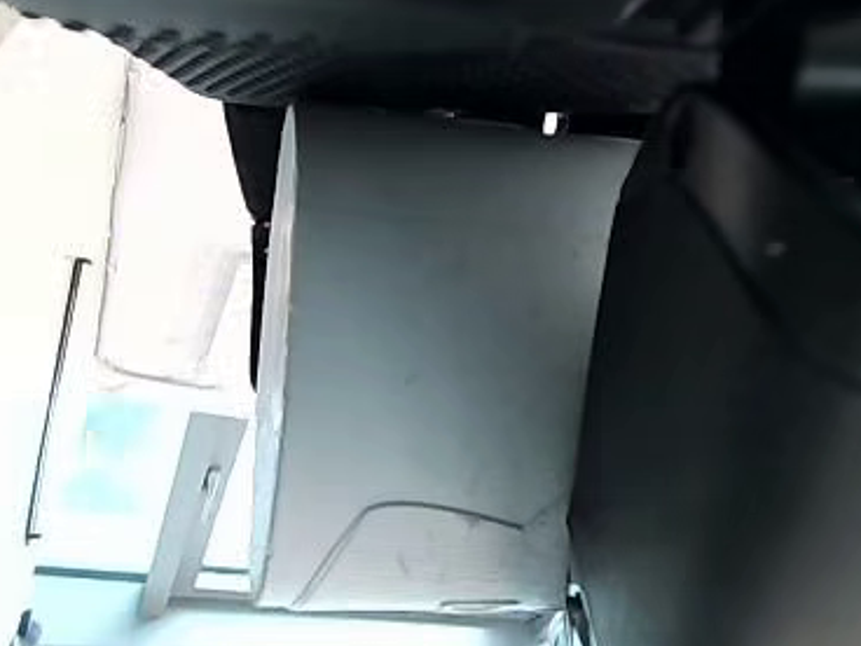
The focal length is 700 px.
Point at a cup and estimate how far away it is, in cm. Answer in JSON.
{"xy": [424, 352], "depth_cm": 7.9}
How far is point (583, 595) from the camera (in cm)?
7.9
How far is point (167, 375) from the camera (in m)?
1.019
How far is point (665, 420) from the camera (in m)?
0.060
